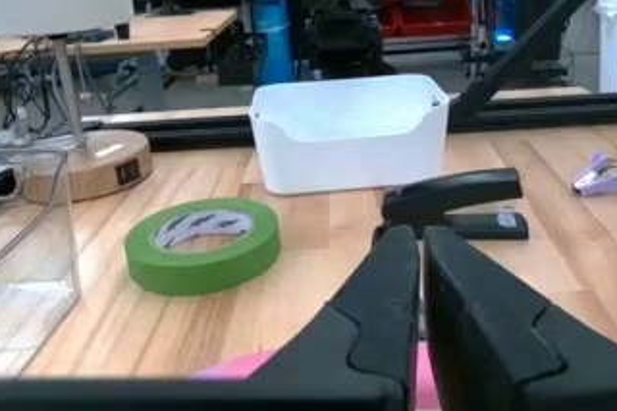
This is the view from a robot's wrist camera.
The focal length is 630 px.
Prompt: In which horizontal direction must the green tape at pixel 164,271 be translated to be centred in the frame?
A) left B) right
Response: B)

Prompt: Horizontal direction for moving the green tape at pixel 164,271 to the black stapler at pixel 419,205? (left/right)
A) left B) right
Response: B)

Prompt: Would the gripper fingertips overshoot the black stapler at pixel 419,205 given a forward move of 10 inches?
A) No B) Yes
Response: A)

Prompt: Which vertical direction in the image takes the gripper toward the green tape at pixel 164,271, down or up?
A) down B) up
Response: A)

